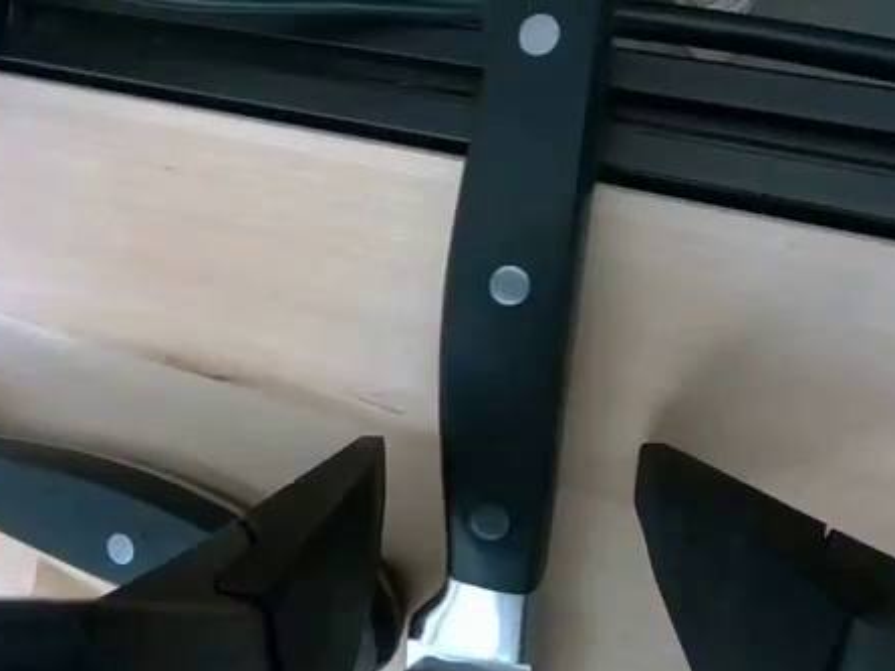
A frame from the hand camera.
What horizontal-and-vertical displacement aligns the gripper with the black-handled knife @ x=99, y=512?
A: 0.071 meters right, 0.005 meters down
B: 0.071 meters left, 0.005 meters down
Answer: B: 0.071 meters left, 0.005 meters down
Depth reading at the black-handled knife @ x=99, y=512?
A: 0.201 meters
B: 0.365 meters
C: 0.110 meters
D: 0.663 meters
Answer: C: 0.110 meters
